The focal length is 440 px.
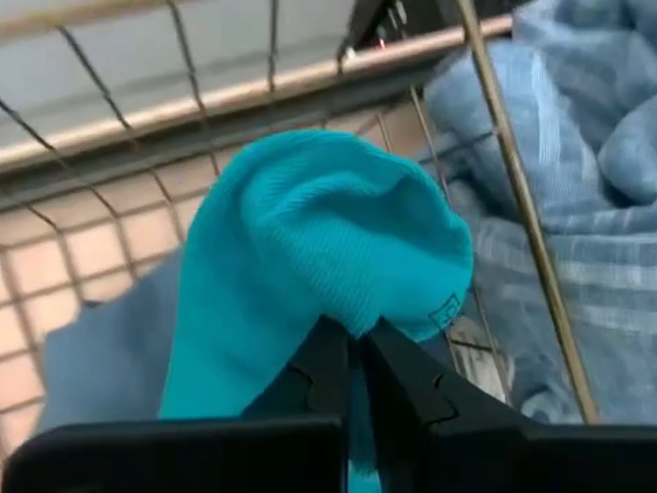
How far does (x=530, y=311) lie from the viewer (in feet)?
0.524

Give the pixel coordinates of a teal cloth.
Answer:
(322,233)

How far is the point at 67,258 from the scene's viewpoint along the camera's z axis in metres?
0.220

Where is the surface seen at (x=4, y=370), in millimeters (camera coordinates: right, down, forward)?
(-161, 62, 212)

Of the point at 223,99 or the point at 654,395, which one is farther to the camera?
the point at 223,99

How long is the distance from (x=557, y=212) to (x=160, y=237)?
183 millimetres

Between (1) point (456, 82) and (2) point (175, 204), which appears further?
(2) point (175, 204)

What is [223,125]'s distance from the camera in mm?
225

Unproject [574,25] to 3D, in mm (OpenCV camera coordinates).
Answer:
(118, -106, 217)

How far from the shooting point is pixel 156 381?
0.180 meters

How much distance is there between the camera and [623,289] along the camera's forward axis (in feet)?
0.422

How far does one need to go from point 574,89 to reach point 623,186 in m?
0.070

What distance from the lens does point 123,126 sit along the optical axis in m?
0.210

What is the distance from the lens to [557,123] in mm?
167

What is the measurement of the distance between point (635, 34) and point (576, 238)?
0.106 m

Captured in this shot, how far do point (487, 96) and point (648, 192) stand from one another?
53 millimetres

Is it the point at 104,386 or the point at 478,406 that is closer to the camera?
the point at 478,406

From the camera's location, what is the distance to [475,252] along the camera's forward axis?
169mm
